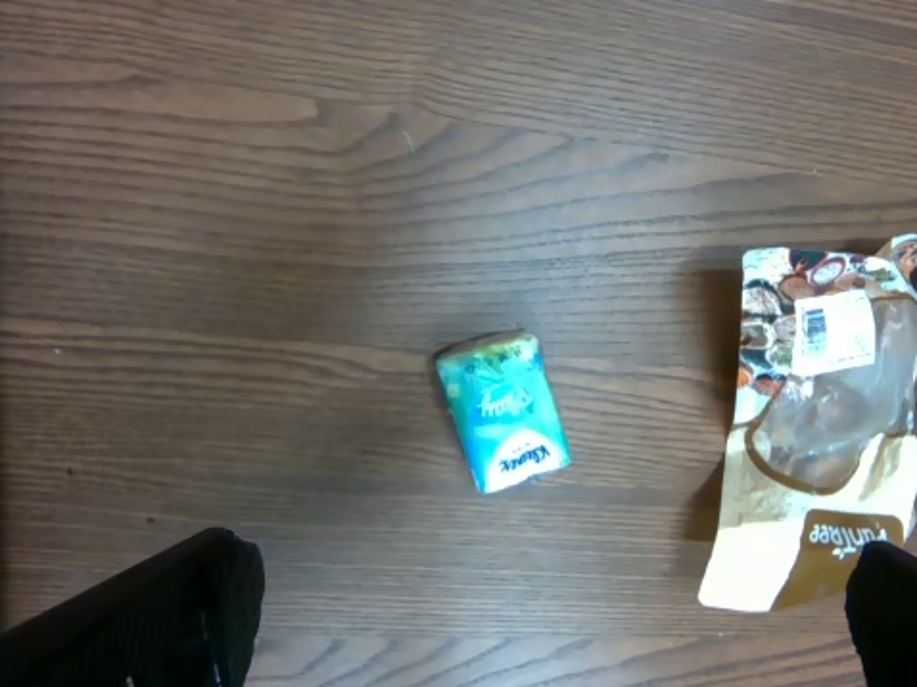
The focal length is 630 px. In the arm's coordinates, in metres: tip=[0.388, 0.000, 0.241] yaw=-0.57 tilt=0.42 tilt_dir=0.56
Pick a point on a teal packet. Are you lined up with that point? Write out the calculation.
Teal packet: pixel (493, 377)
Going straight down, the gripper lands at: (465, 383)
Gap right in the picture: about 0.014 m
Gap up in the picture: about 0.003 m
Picture right, in the arm's axes = (cos(yaw), sin(yaw)) = (cos(-0.57), sin(-0.57)) = (0.842, -0.540)
Picture up, in the arm's axes = (-sin(yaw), cos(yaw)) = (0.540, 0.842)
Move = gap right * picture right + gap up * picture up = 0.014 * (0.842, -0.540) + 0.003 * (0.540, 0.842) = (0.013, -0.005) m
New position = tip + move = (0.388, 0.000) + (0.013, -0.005) = (0.401, -0.005) m
Distance to move = sqrt(0.013^2 + (-0.005)^2) = 0.014 m
Lined up (within 0.02 m)? 0.014 < 0.02, so yes
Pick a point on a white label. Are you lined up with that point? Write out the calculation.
White label: pixel (835, 336)
Going straight down, the gripper lands at: (465, 383)
Gap right in the picture: about 0.184 m
Gap up in the picture: about 0.025 m
Picture right, in the arm's axes = (cos(yaw), sin(yaw)) = (cos(-0.57), sin(-0.57)) = (0.842, -0.540)
Picture up, in the arm's axes = (-sin(yaw), cos(yaw)) = (0.540, 0.842)
Move = gap right * picture right + gap up * picture up = 0.184 * (0.842, -0.540) + 0.025 * (0.540, 0.842) = (0.168, -0.078) m
New position = tip + move = (0.388, 0.000) + (0.168, -0.078) = (0.556, -0.078) m
Distance to move = sqrt(0.168^2 + (-0.078)^2) = 0.185 m
Lined up (within 0.02 m)? 0.185 >= 0.02, so no
